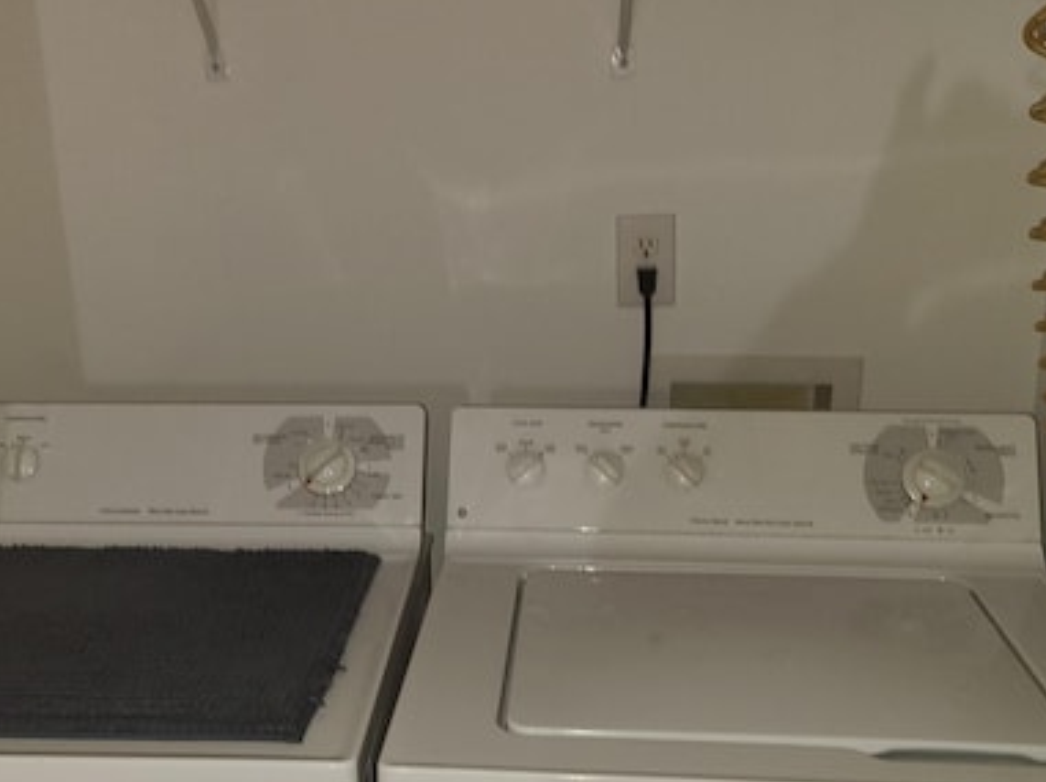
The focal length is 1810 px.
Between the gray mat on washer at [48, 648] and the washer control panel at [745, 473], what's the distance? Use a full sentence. The Euclidean distance from the gray mat on washer at [48, 648] to the washer control panel at [745, 473] measures 0.75m.
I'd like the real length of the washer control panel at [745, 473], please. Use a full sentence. At full length, the washer control panel at [745, 473] measures close to 0.63m.
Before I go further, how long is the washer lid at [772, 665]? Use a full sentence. A ruler laid along the washer lid at [772, 665] would read about 0.48m.
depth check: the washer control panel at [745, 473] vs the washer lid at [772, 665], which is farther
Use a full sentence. Between the washer control panel at [745, 473] and the washer lid at [772, 665], the greater distance from the camera belongs to the washer control panel.
